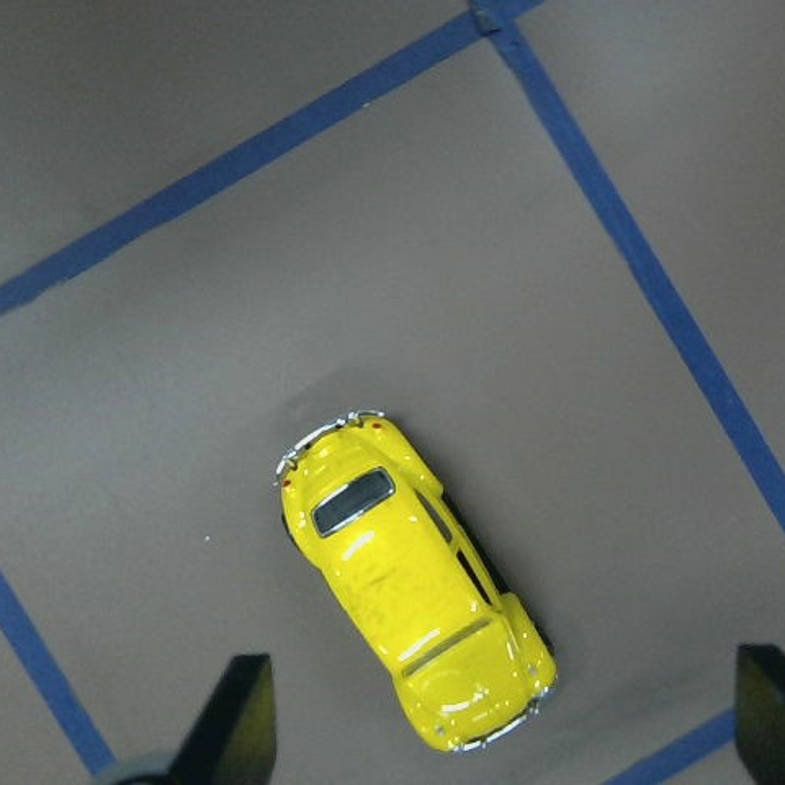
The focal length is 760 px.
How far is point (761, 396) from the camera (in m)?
0.252
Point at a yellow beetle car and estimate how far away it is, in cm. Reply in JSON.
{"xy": [368, 514], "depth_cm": 22.3}
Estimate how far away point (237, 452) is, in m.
0.250
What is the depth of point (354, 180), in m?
0.249
